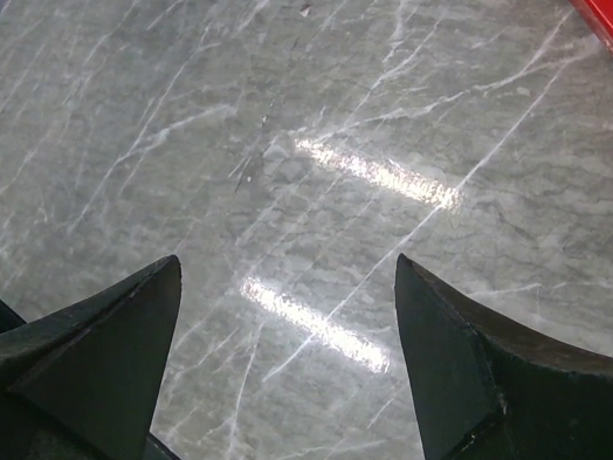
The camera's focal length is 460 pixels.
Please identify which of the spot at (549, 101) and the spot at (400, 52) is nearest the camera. the spot at (549, 101)
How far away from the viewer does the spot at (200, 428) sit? 40.9 centimetres
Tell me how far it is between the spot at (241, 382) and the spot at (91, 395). 32.2 centimetres
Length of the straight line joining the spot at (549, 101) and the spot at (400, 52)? 11.7 centimetres
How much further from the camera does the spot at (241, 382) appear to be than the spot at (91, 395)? 30.7 centimetres
